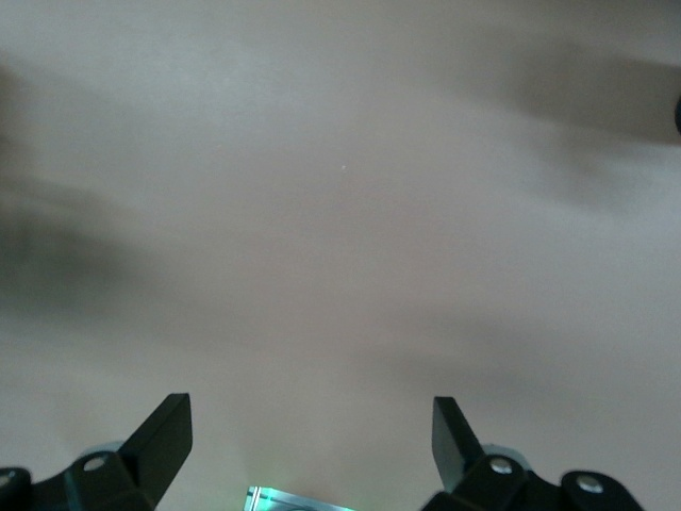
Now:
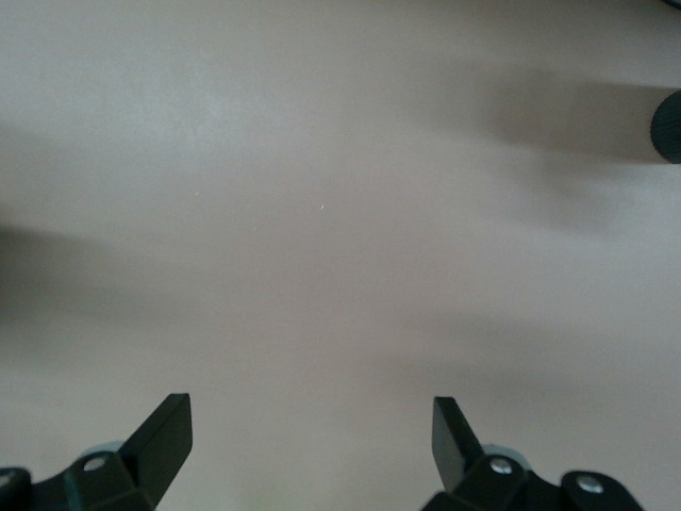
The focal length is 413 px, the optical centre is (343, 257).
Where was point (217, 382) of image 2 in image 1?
[228, 334]
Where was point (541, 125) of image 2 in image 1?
[566, 99]
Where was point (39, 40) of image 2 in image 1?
out of view
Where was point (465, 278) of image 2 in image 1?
[478, 247]
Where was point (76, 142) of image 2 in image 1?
[101, 85]
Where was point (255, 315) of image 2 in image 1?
[270, 271]
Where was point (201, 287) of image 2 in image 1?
[218, 240]
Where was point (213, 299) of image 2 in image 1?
[229, 252]
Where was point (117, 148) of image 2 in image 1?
[142, 94]
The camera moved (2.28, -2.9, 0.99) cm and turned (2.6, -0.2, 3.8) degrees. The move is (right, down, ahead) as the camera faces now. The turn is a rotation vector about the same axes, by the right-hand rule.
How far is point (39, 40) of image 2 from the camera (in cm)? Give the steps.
Match in image 1: out of view, so can't triangulate
Estimated depth ≈ 53.5 cm
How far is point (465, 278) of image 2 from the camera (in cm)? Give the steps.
Match in image 1: (478, 247)
Lens distortion: small
With the camera's turn undone = (478, 247) rotated by (-2.6, 0.2, -3.8) degrees = (479, 257)
Disparity in y = 257 - 278 = -21 px
Pixels from centre = 257 - 257 = 0 px
Depth = (focal length · move down - pixels from centre · move ahead) / disparity = (413 · (-2.9) - 0 · 0.99) / (-21) = (-1197.7 - 0) / (-21) = -1197.7 / (-21) = 57.0 cm
